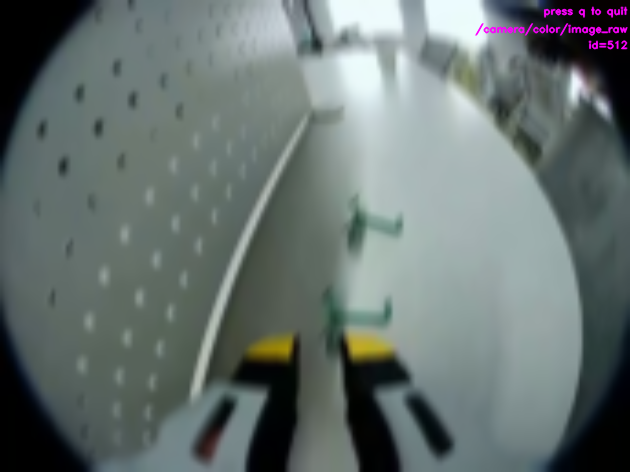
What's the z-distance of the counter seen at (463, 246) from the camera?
13.7 centimetres
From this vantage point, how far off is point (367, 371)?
7.0 centimetres
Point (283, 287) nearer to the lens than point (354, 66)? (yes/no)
Yes
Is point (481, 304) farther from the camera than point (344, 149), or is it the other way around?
Point (344, 149)
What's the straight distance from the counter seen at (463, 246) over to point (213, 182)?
19.7 centimetres
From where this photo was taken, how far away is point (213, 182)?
13.3 centimetres
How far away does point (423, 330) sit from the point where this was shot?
11.3 centimetres
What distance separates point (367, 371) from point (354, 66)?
89.1 centimetres
